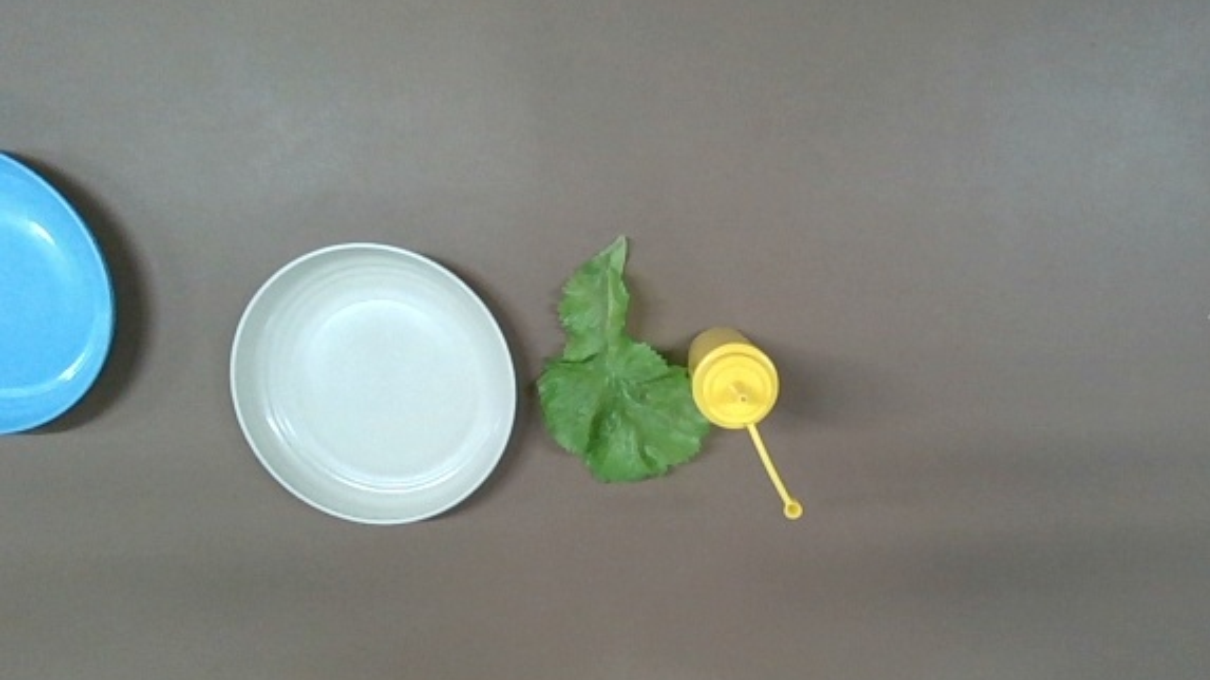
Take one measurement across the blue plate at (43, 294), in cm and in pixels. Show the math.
True span ≈ 15.5 cm
Edges: (58, 191), (58, 417)
Span in the image = 417 - 191 = 226 px
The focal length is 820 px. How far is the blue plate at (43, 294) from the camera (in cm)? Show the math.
Distance = focal length * true span / span in the image = 820 * 15.5 / 226 = 56.2 cm
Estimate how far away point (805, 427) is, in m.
0.600
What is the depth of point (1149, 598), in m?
0.628
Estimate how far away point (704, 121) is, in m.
0.553
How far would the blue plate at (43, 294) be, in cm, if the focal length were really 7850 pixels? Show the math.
Distance = focal length * true span / span in the image = 7850 * 15.5 / 226 = 538.4 cm
